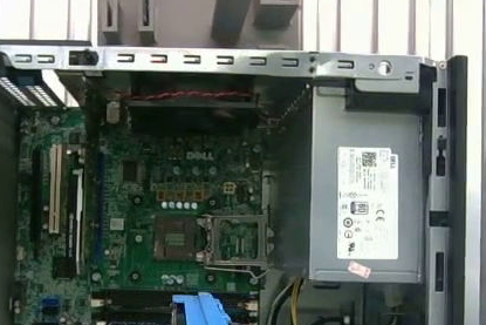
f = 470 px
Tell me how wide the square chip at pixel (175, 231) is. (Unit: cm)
Approximately 3.9cm.

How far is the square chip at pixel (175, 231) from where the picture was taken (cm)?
Approximately 46.0cm.

